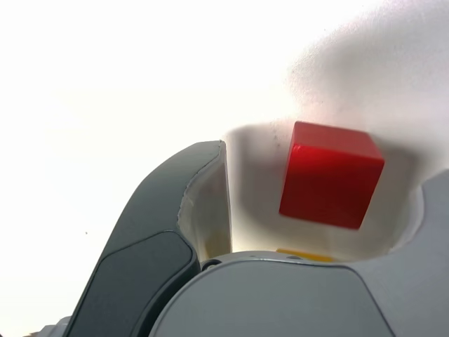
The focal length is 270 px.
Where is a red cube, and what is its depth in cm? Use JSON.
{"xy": [335, 163], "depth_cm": 12.3}
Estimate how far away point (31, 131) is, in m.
0.213
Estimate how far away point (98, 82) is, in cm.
18.0
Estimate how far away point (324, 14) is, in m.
0.133
